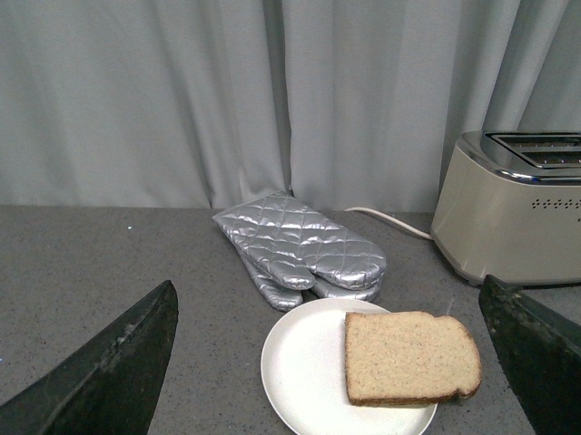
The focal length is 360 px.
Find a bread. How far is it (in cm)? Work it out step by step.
Pixel: (414, 357)
Opposite edges: (345, 359), (478, 357)
Apparent size = √((478 − 345)² + (359 − 357)²) = 133 px
Real size ≈ 14.2 cm
Distance from the camera = focal length × real size / apparent size = 360 × 14.2 / 133 = 38.4 cm
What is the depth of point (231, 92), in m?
0.576
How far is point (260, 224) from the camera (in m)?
0.578
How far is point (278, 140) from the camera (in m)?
0.616
